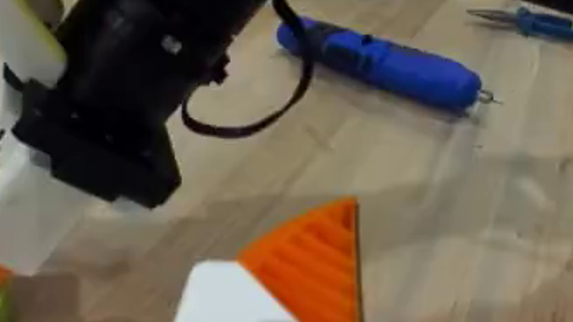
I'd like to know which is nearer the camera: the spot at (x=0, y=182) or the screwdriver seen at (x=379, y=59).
The spot at (x=0, y=182).
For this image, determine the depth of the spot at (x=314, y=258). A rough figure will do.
13 centimeters.
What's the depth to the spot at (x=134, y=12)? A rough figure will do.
25 centimeters.
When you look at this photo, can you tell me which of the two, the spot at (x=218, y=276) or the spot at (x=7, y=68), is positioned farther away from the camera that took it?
The spot at (x=7, y=68).
